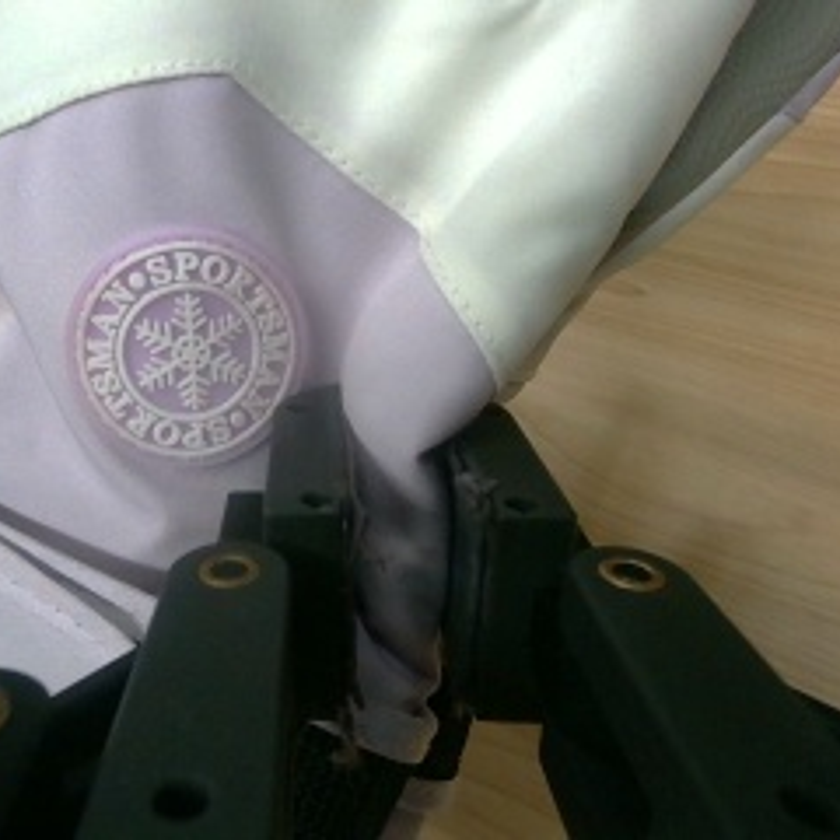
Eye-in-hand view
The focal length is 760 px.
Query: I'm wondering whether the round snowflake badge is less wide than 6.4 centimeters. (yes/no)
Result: Yes.
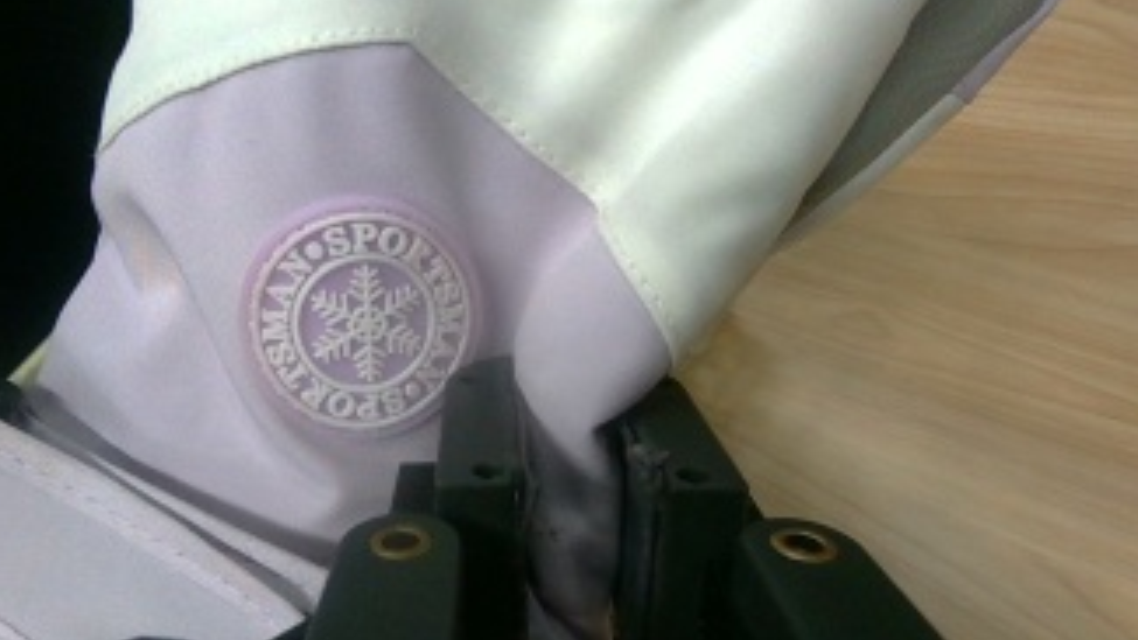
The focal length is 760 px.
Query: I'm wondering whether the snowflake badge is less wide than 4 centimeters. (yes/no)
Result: Yes.
